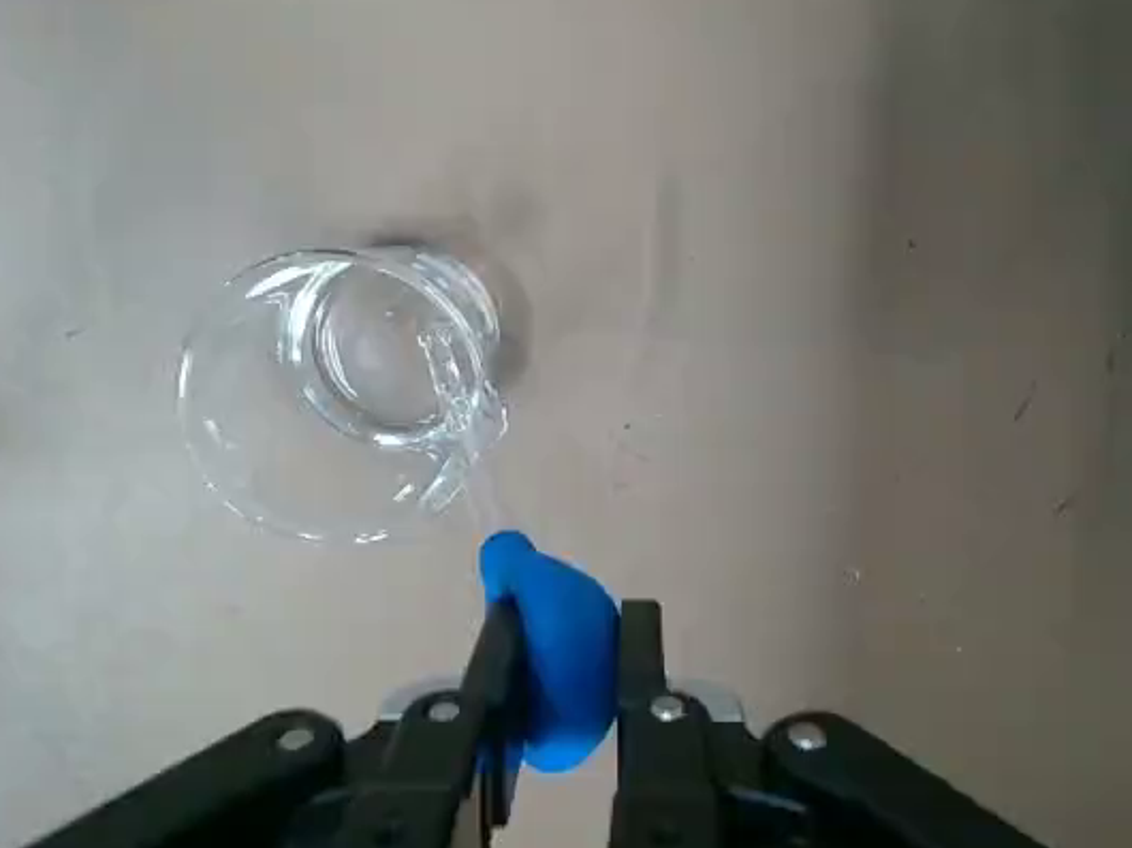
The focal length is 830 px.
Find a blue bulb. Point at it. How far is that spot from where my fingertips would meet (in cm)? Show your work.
Where the fingertips would meet: at (579, 639), depth ≈ 15.6 cm
Blue bulb: at (554, 656), depth ≈ 13.7 cm
Forward = object depth - fingertip depth = 13.7 - 15.6 = -1.9 cm
Right of the fingertips ≈ -0.3 cm
Down from the fingertips ≈ -0.4 cm
Total distance = sqrt(forward^2 + right^2 + down^2) = sqrt((-1.9)^2 + (-0.3)^2 + (-0.4)^2) = 2.0 cm
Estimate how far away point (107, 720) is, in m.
0.38
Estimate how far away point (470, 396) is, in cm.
37.0
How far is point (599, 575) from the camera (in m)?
0.39
